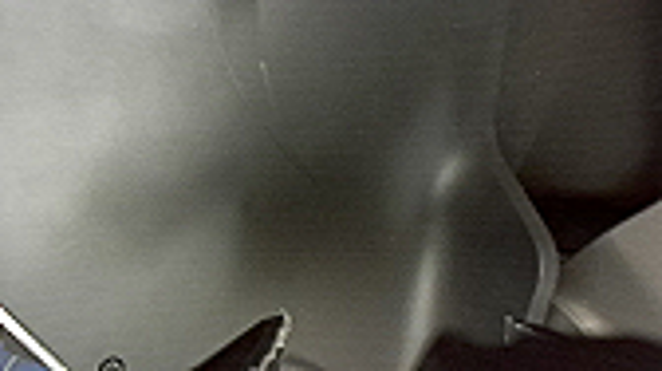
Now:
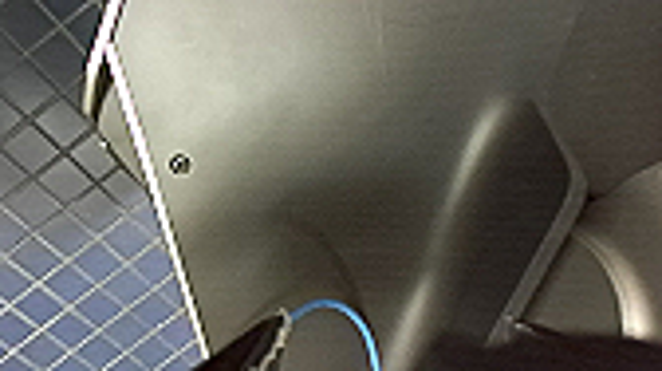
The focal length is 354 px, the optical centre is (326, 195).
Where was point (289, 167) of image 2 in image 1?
[235, 321]
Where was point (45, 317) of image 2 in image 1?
out of view
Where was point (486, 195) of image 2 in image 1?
[454, 271]
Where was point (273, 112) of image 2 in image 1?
[196, 274]
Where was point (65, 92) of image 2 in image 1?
out of view
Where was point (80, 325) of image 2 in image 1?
out of view
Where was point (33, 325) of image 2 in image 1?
out of view
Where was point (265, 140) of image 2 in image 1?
[198, 305]
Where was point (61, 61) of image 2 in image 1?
out of view
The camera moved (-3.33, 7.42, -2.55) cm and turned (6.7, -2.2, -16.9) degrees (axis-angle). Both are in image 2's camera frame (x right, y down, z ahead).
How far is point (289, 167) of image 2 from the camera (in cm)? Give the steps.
Same point in image 1: (235, 321)
Lens distortion: small
Without the rotation = (235, 321) rotated by (-6.7, 2.2, 16.9) degrees = (206, 336)
Disparity in y = 336 - 167 = 169 px
Pixels from centre = 336 - 195 = 141 px
Depth = (focal length * move down - pixels from centre * move ahead) / disparity = (354 * 7.42 - 141 * (-2.55)) / 169 = (2626.68 - (-359.55)) / 169 = 2986.23 / 169 = 17.7 cm
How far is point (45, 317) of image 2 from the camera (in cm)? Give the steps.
Same point in image 1: out of view, so can't triangulate
Depth: about 49.5 cm
